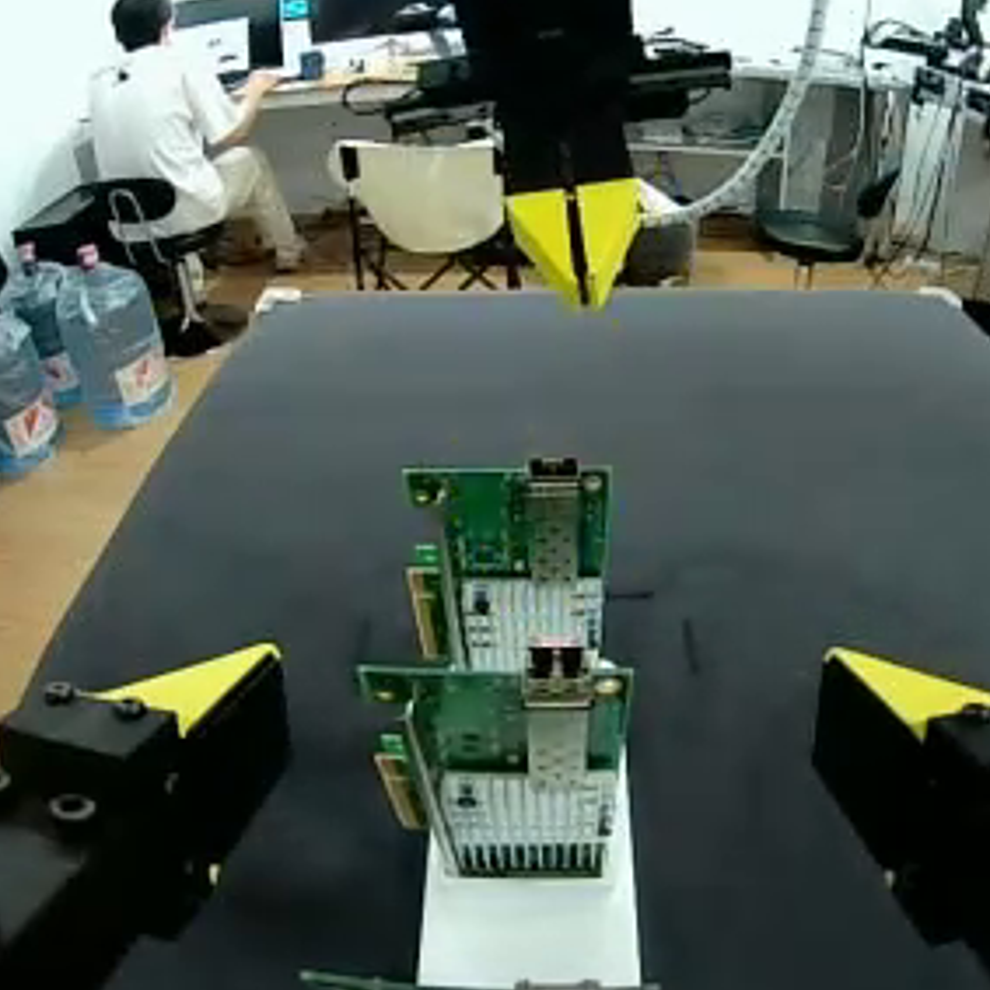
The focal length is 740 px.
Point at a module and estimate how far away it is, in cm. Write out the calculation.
Position in the image: (508, 582)
Edge pixels: (410, 569), (602, 562)
Apparent size = √((602 - 410)² + (569 - 562)²) = 192 px
True size ≈ 6.7 cm
Depth = focal length · true size / apparent size = 740 · 6.7 / 192 = 25.8 cm
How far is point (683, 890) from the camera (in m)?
0.236
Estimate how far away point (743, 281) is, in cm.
254.7
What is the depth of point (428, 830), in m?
0.262
